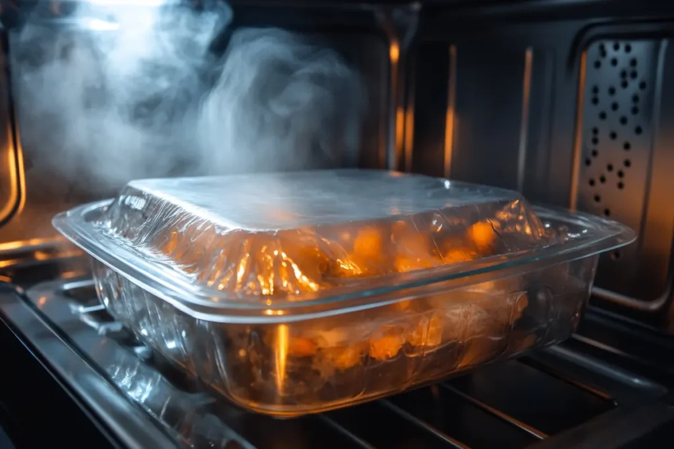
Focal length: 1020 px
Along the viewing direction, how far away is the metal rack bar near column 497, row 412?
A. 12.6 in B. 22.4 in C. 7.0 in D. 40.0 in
B
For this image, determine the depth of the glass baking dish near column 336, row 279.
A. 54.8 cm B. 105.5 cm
A
